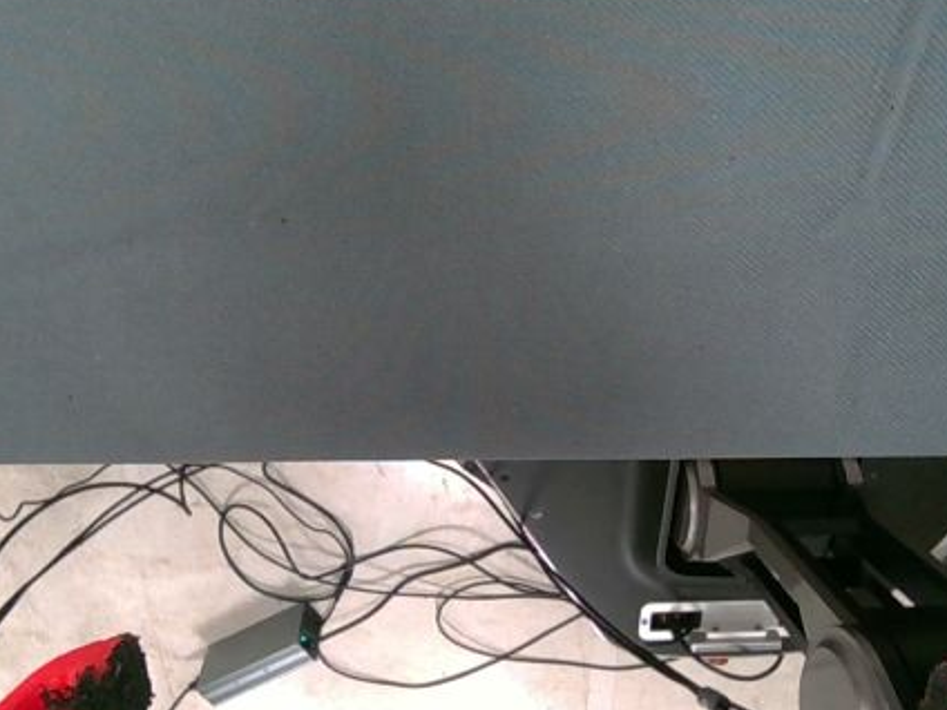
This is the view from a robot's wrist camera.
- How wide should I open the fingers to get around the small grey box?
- 0.09 m
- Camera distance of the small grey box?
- 1.40 m
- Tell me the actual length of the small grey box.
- 0.23 m
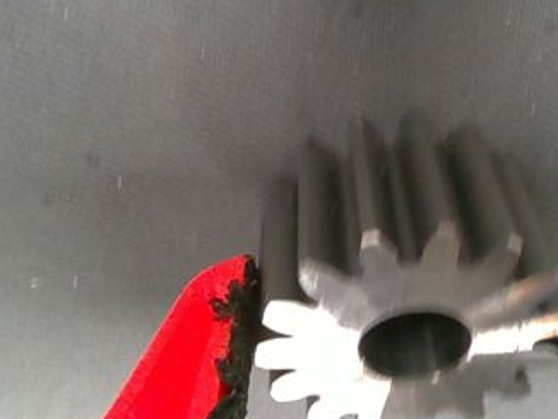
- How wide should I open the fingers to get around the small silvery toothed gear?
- 0.04 m
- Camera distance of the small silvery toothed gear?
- 0.08 m
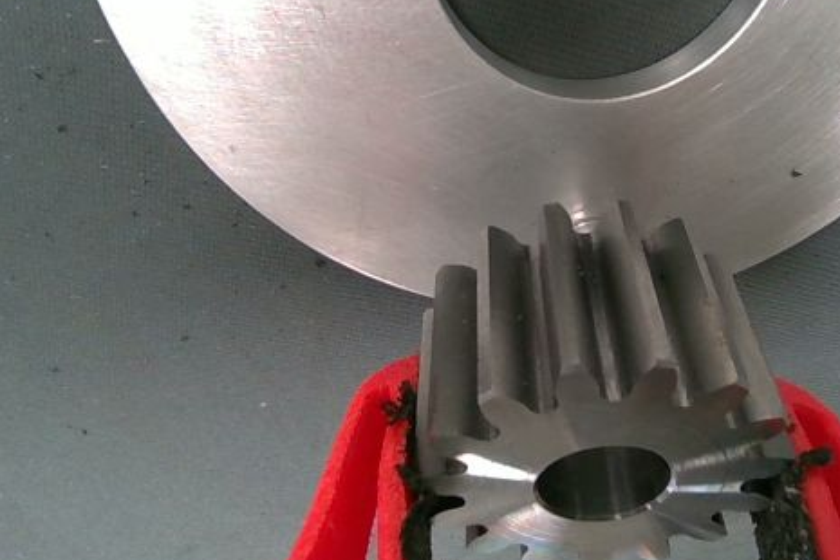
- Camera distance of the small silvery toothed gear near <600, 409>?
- 0.07 m
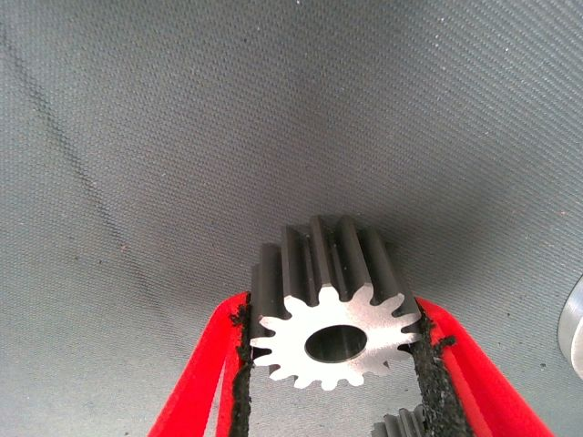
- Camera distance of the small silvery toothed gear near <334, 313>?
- 0.08 m
